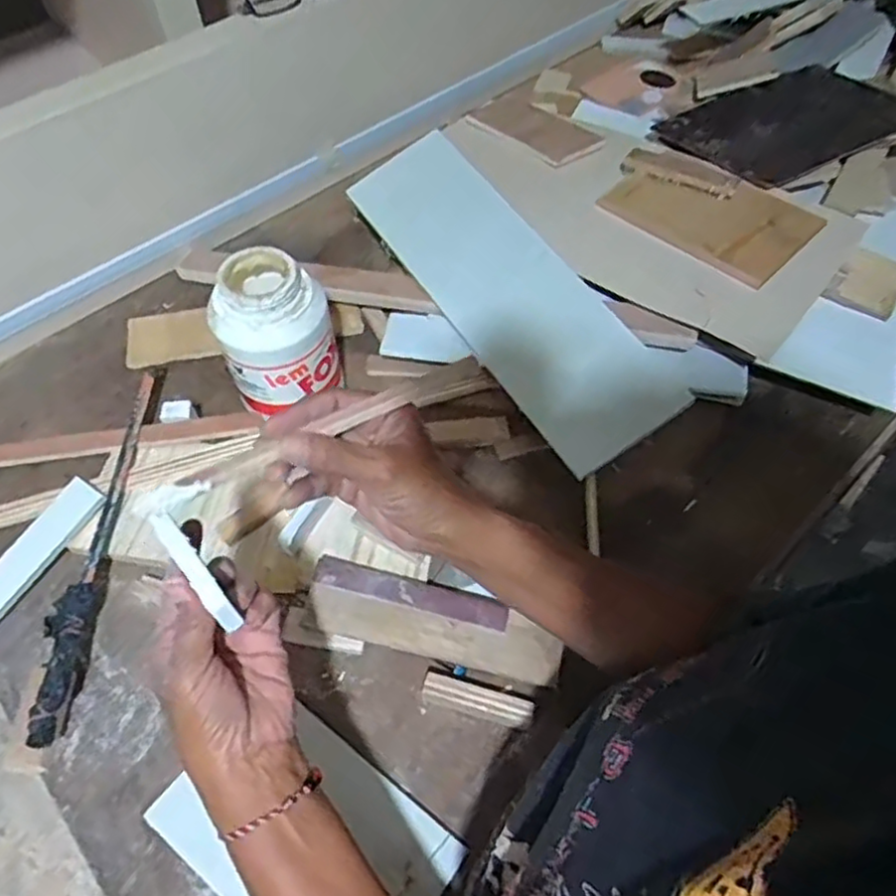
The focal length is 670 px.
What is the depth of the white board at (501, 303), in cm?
62.5
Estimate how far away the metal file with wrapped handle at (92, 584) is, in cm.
54.1
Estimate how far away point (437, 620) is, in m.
0.50
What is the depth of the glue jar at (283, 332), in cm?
58.0
